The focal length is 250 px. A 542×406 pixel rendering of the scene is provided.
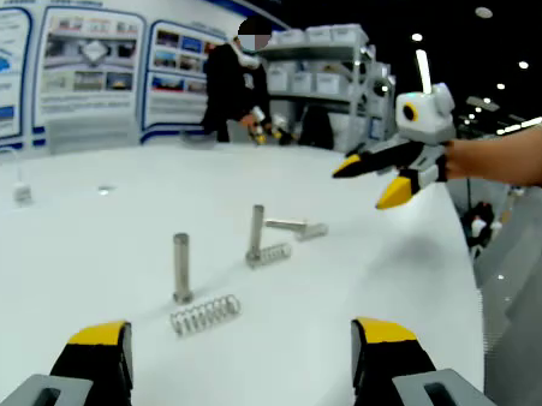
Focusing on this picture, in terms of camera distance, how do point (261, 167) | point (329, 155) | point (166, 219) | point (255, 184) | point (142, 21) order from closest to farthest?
point (166, 219) → point (255, 184) → point (261, 167) → point (329, 155) → point (142, 21)

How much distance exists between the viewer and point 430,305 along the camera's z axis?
0.208m

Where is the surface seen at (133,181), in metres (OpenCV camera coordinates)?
(-0.284, -0.045, 0.476)

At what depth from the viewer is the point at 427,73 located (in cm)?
326.8

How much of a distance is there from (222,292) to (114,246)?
135mm

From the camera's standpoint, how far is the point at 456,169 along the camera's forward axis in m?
0.286

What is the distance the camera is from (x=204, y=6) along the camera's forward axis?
204.6 centimetres

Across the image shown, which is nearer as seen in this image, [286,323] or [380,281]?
[286,323]

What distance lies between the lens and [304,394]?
0.390ft

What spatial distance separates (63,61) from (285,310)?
7.203 ft

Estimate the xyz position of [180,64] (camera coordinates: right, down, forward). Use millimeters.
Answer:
(-835, -1359, 2104)

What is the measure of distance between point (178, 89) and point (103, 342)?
254.2 cm

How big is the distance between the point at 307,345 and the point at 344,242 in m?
0.193

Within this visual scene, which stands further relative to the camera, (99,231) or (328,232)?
(328,232)

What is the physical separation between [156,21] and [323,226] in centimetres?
243.9

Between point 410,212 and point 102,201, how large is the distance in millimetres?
615

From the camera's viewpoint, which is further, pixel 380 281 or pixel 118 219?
pixel 118 219

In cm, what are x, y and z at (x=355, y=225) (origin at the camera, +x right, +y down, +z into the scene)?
(13.7, 3.5, 39.9)

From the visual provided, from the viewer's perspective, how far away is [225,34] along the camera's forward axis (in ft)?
7.806

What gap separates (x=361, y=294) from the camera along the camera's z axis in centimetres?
22.2

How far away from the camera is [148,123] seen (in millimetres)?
2039

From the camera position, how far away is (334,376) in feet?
0.436

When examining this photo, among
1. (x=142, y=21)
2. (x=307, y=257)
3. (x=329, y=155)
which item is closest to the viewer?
(x=307, y=257)
